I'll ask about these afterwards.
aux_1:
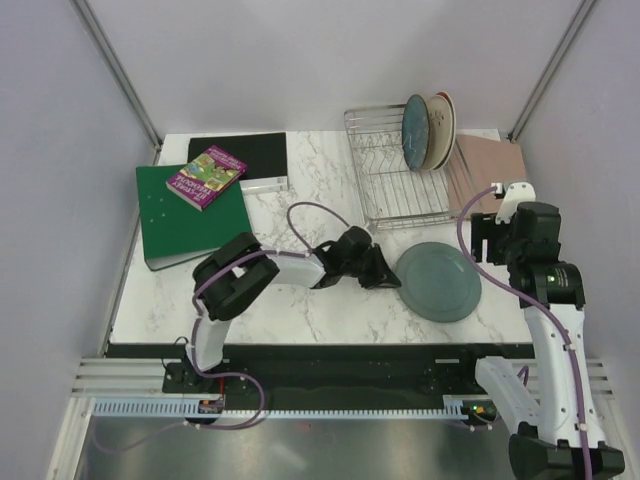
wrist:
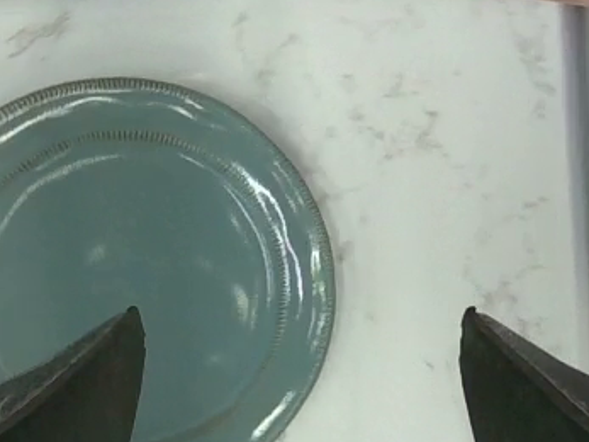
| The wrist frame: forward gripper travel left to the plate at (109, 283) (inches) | 5 |
